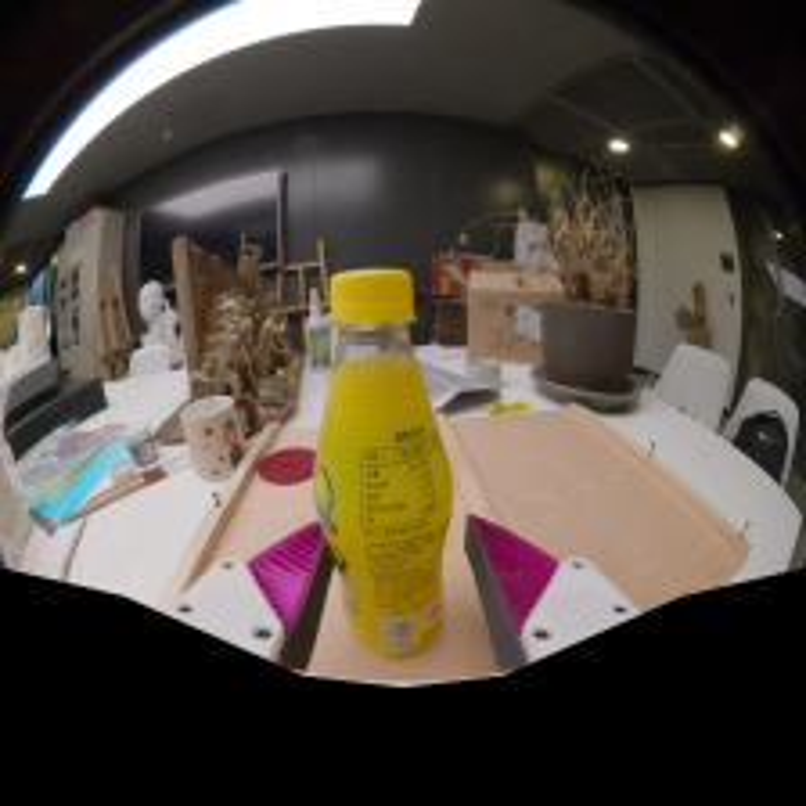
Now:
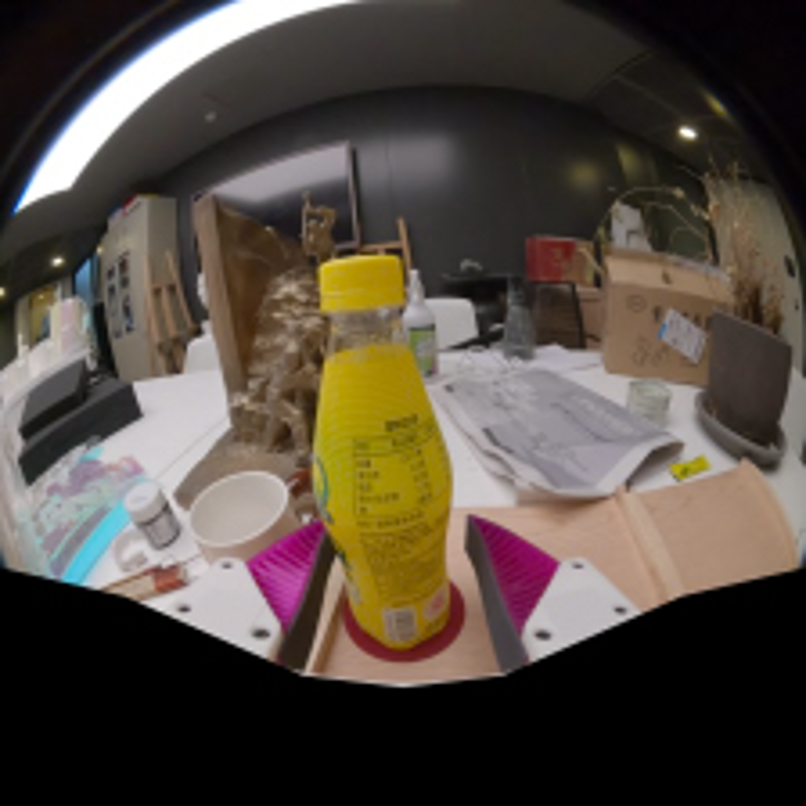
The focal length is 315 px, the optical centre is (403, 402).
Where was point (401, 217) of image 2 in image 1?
[320, 239]
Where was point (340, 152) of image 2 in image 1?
[271, 177]
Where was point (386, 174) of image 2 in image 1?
[312, 196]
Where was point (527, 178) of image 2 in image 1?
[439, 200]
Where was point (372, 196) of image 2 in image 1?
[297, 218]
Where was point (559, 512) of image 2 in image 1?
hidden
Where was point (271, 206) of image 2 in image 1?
[208, 226]
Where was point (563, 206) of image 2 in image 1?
[471, 225]
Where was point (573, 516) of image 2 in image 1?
hidden
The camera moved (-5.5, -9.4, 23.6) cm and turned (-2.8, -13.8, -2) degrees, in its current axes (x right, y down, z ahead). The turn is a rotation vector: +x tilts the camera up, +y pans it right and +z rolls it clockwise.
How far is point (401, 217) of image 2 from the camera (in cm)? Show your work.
Same point in image 1: (320, 239)
Lens distortion: too large to triangulate
Depth ≈ 198.2 cm
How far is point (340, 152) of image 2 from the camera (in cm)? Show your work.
Same point in image 1: (271, 177)
Lens distortion: too large to triangulate
Depth ≈ 170.8 cm
